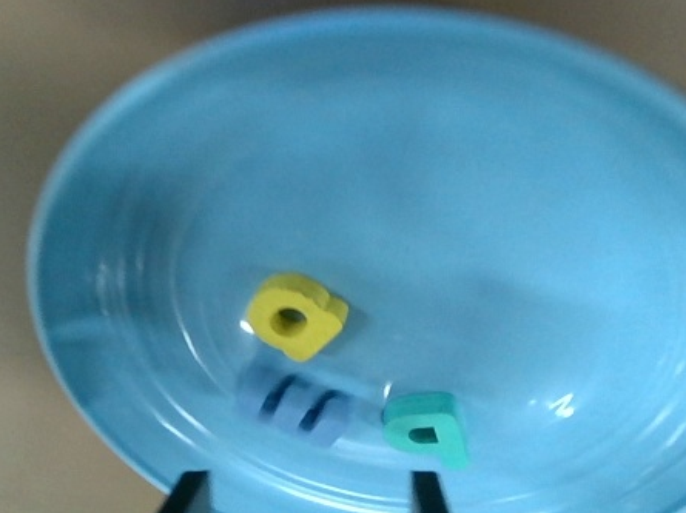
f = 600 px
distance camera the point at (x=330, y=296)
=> 17.0 cm
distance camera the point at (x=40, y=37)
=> 14.2 cm
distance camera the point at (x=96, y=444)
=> 24.2 cm
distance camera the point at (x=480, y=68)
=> 12.4 cm
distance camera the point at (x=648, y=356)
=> 16.4 cm
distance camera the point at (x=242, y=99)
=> 13.3 cm
